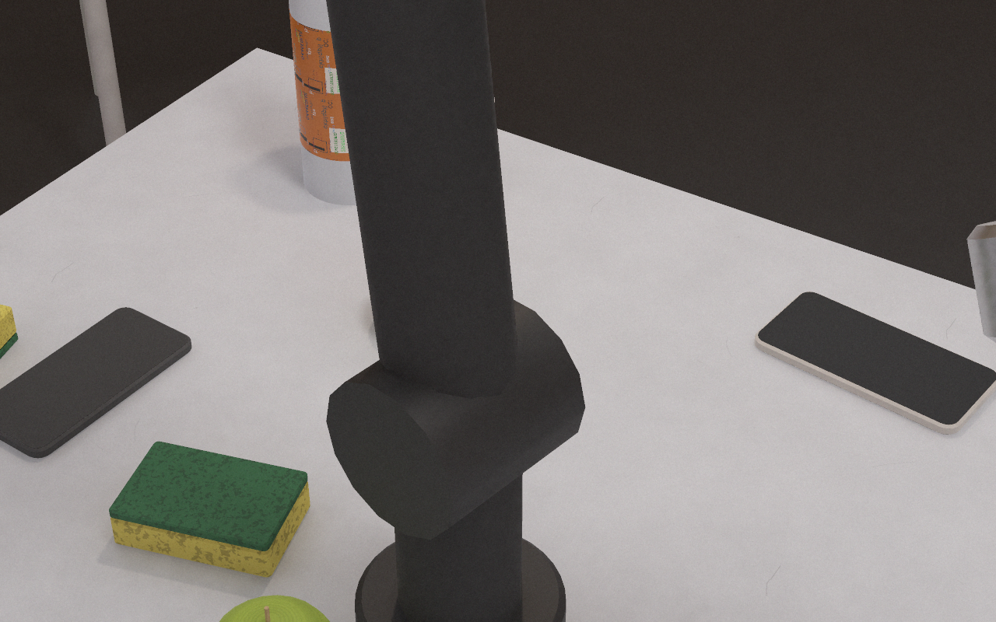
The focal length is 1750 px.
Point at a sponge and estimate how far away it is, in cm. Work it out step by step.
Pixel: (211, 508)
Endpoints: (123, 488), (297, 527)
Size in pixels = sqrt((297 - 123)^2 + (527 - 488)^2) = 178 px
True size: about 10.7 cm
Depth = focal length * true size / size in pixels = 1750 * 10.7 / 178 = 105.2 cm
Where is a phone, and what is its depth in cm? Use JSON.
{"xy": [85, 380], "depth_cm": 116.6}
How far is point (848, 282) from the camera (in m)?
1.264
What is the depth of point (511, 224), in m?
1.324
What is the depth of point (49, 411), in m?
1.141
